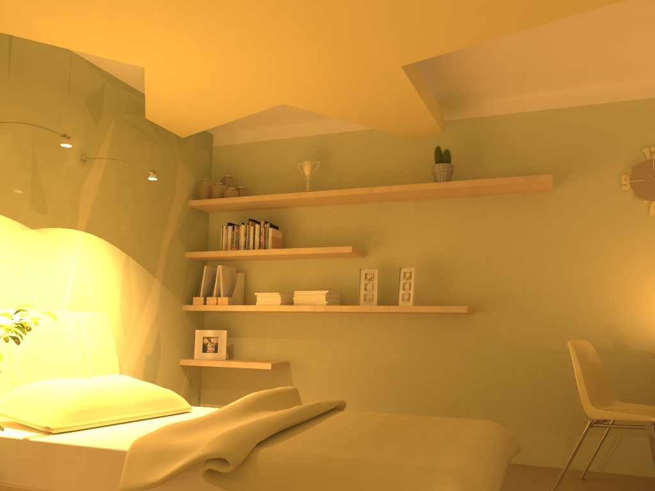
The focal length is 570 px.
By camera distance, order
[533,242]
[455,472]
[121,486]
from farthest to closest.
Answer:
[533,242], [121,486], [455,472]

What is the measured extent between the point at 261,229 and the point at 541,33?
225cm

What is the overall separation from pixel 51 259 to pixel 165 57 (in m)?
1.28

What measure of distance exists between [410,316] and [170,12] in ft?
8.06

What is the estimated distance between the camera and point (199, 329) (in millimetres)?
4446

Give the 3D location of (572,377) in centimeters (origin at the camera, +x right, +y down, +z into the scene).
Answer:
(152, 82, 352)

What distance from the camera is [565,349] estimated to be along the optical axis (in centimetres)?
355

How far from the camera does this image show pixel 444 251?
12.8ft

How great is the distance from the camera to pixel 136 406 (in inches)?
104

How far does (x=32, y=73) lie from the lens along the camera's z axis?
305 centimetres

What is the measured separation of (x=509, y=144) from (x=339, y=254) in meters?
1.38

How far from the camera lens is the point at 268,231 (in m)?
4.16

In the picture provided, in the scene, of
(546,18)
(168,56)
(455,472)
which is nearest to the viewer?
(455,472)

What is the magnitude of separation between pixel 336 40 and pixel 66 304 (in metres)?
2.07

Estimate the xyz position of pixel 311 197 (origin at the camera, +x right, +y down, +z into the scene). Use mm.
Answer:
(-111, -337, 4015)

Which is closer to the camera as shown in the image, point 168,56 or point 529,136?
point 168,56

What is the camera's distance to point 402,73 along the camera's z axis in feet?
9.73

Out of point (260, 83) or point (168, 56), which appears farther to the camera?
point (260, 83)

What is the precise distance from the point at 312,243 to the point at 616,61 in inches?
90.5

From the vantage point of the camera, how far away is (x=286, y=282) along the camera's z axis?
4299 millimetres

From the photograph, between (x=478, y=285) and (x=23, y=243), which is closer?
(x=23, y=243)

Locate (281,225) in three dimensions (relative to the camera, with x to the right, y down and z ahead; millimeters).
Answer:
(-358, -156, 4385)

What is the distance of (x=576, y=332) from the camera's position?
11.6ft
